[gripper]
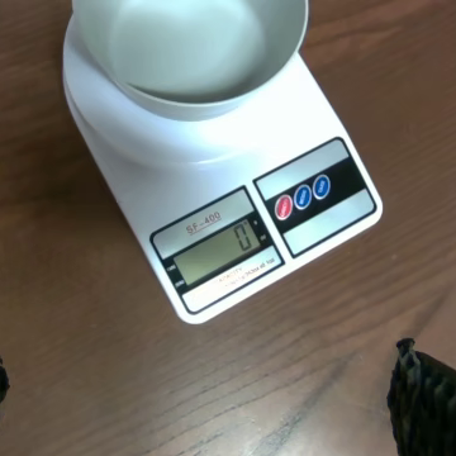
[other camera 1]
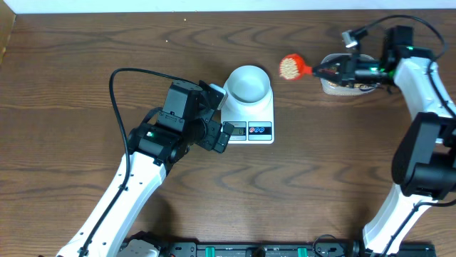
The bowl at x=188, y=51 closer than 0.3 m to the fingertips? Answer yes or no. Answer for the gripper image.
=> yes
